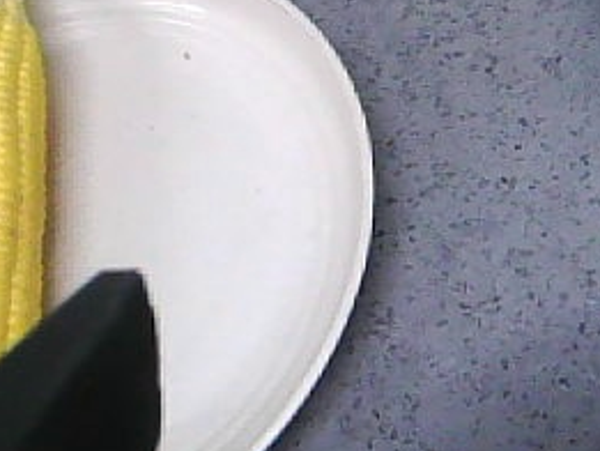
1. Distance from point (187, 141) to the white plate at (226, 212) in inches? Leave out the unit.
1
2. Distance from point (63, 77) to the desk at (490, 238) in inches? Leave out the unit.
6
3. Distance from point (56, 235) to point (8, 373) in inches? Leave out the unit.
10
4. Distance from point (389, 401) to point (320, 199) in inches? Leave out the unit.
2
